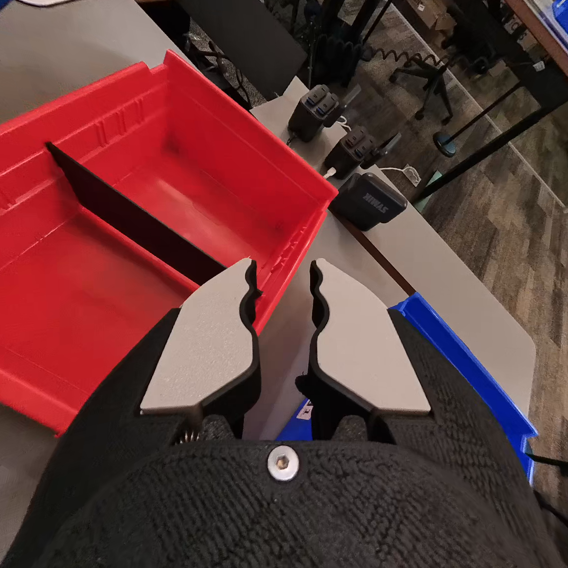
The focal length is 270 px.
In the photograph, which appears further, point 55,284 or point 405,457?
point 55,284

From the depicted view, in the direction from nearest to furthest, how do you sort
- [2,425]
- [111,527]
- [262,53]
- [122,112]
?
[111,527] < [2,425] < [122,112] < [262,53]

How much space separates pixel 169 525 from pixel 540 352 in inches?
101.30

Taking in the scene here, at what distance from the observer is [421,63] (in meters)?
2.200

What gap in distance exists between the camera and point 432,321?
0.295 m

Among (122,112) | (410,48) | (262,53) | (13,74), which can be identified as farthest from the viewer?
(410,48)

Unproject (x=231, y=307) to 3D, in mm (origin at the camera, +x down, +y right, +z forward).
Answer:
(8, -18, 95)

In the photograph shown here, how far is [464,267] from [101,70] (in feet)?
2.150

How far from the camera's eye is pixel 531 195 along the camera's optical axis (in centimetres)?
267.0

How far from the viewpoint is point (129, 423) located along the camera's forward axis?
6.1 cm

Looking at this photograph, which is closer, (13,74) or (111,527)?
(111,527)

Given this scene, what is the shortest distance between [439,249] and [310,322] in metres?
0.332

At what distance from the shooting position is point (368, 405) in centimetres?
6.4

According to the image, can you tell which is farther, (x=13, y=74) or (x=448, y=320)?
(x=448, y=320)

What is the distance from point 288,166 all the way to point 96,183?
0.174 metres

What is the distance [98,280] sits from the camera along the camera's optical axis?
25.5 cm

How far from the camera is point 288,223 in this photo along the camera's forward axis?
339mm

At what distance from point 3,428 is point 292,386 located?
24.2cm

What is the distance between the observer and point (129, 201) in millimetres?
206

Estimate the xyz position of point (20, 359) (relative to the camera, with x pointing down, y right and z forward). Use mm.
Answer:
(59, -206, 212)

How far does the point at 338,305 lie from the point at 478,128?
3.565m

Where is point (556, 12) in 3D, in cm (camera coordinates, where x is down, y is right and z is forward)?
(-117.6, 118.1, 111.6)

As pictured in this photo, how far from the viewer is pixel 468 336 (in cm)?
46.1
